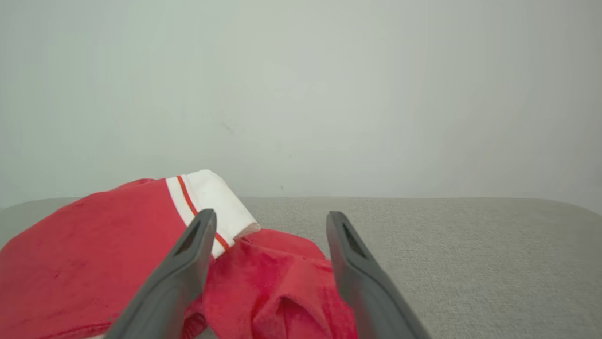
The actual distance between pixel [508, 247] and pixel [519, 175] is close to 45.9cm.
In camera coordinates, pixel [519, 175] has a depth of 66.6cm.
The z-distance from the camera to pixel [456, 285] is 24.7cm.
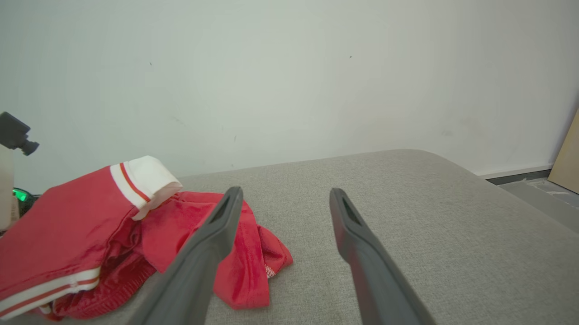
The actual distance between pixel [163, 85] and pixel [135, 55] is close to 9.8cm.
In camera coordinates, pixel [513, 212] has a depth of 26.5cm.
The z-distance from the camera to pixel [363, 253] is 7.3cm.
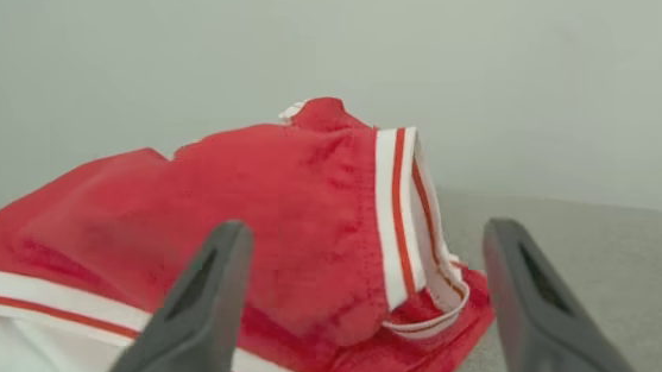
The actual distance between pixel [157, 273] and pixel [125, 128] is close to 61.6cm.
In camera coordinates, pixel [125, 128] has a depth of 78.3cm.
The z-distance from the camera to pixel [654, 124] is 66.9cm.
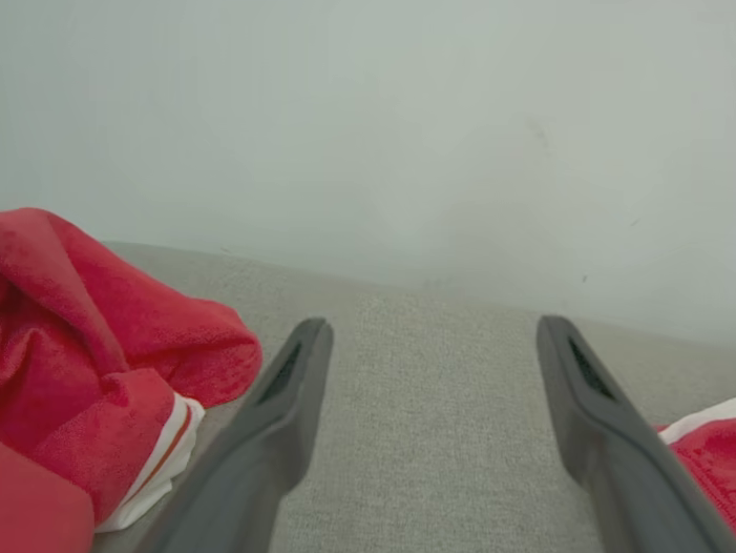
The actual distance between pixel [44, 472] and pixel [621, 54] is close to 59.2cm.
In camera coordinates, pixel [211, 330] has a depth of 26.0cm.
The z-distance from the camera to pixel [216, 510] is 6.6cm.
